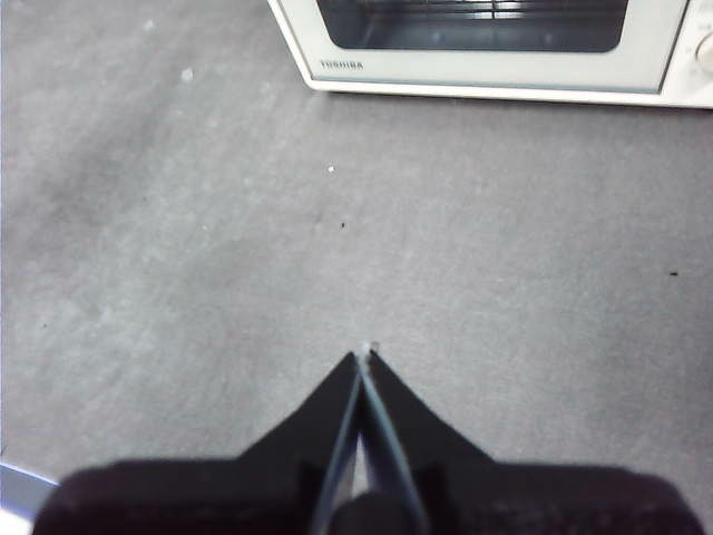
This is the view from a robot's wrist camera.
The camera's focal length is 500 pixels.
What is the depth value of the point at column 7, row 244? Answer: About 0.512 m.
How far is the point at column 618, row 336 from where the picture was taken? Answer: About 0.331 m.
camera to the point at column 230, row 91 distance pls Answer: About 0.539 m.
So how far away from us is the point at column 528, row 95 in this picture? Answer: About 0.405 m.
